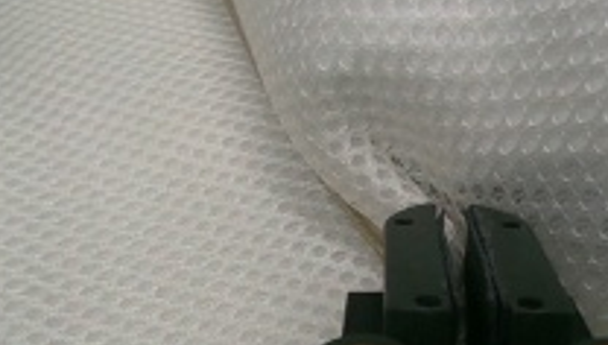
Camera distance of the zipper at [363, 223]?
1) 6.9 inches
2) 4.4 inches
2
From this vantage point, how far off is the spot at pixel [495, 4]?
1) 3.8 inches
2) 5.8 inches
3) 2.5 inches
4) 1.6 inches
1
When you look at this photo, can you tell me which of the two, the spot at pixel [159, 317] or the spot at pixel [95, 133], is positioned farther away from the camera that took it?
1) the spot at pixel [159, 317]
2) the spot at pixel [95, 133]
2
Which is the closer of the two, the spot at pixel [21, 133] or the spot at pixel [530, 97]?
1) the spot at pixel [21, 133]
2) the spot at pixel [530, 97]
2
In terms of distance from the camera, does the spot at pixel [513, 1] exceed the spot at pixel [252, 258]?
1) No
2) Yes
1
